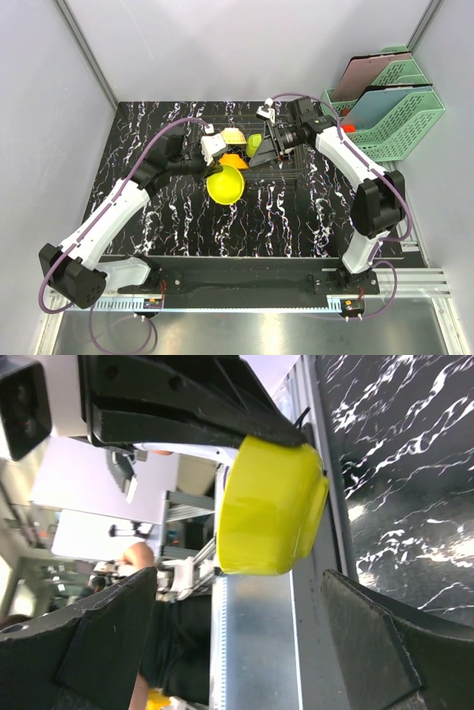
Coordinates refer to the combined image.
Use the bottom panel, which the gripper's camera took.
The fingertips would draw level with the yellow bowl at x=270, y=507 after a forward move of 3.7 centimetres.
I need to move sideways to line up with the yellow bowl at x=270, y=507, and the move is 1.9 centimetres right.
